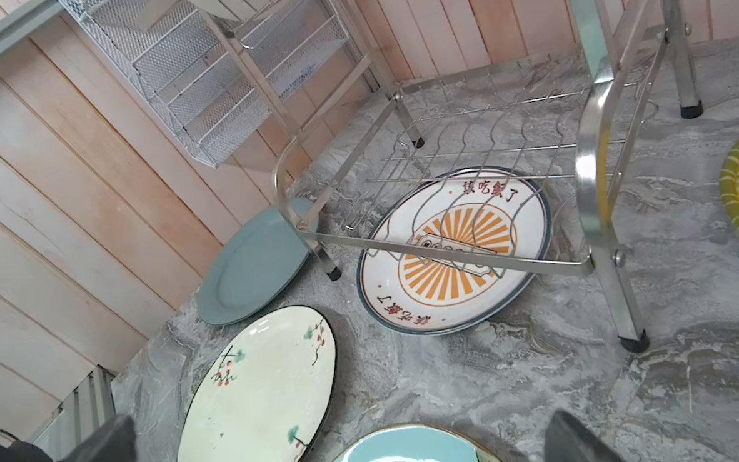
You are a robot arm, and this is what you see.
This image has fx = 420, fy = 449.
Work out how far pixel x=539, y=217 is from pixel x=71, y=261.
A. 70.9cm
B. 132.5cm
Answer: A
Is pixel x=160, y=314 nearer the camera than pixel x=263, y=2, or is it the reverse?
A. pixel x=263, y=2
B. pixel x=160, y=314
Answer: A
What's the camera's distance to pixel x=539, y=217?
A. 8.8cm
B. 41.5cm
C. 14.8cm
D. 24.8cm
Answer: B
